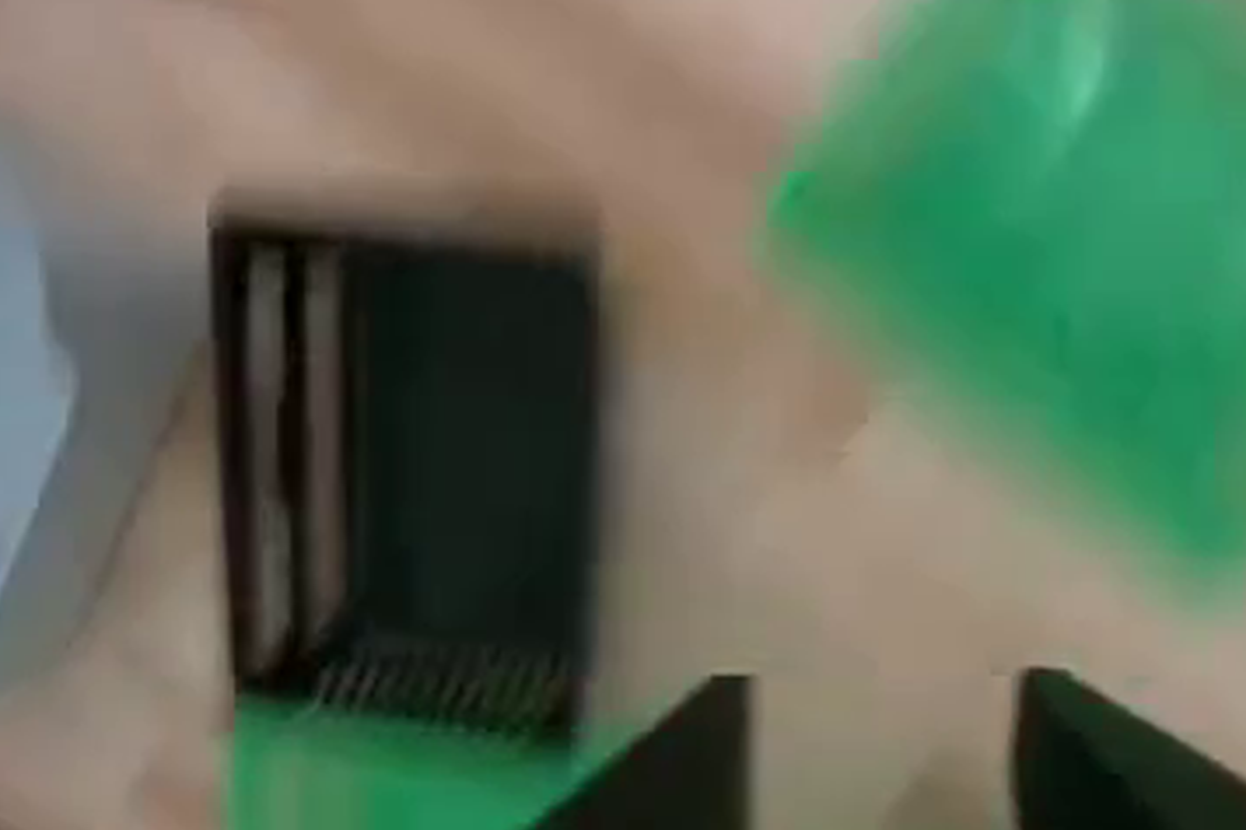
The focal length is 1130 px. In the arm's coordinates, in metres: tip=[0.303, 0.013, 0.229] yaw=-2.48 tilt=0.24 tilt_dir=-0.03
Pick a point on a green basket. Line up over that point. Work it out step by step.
Green basket: at (1153, 260)
Spot straight below the gripper: (951, 422)
Offset right in the picture ≈ 0.055 m
Offset up in the picture ≈ 0.048 m
Picture right, in the arm's axes = (cos(yaw), sin(yaw)) = (cos(-2.48), sin(-2.48)) = (-0.789, -0.614)
Picture up, in the arm's axes = (-sin(yaw), cos(yaw)) = (0.614, -0.789)
Move = offset right × picture right + offset up × picture up = 0.055 × (-0.789, -0.614) + 0.048 × (0.614, -0.789) = (-0.014, -0.072) m
Goal = tip + move = (0.303, 0.013) + (-0.014, -0.072) = (0.289, -0.059) m
Distance to move = √((-0.014)² + (-0.072)²) = 0.073 m
Lined up to begin with (within 0.02 m)? 0.073 ≥ 0.02, so no
